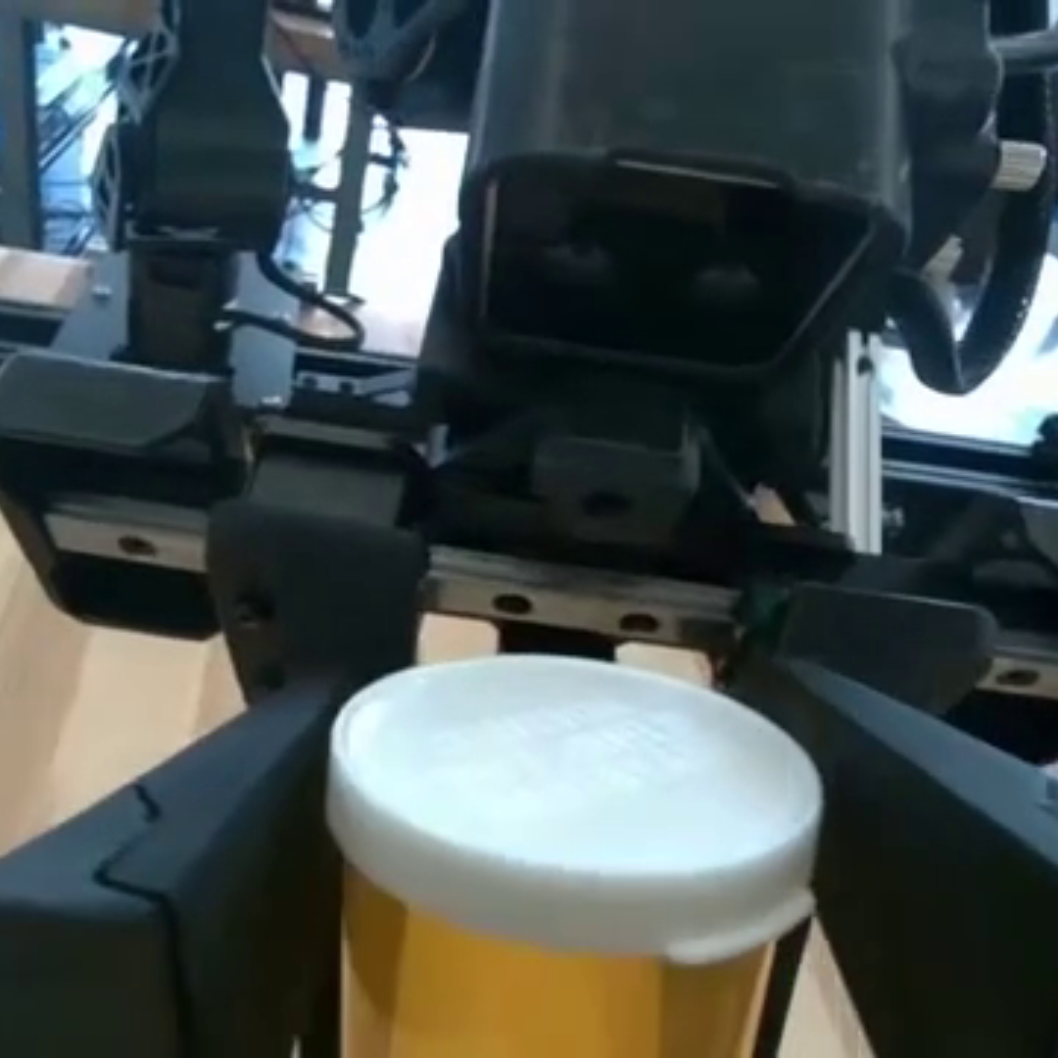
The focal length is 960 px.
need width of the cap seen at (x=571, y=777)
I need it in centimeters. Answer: 3.9 centimeters.
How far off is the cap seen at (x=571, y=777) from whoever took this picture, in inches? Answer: 3.1 inches.
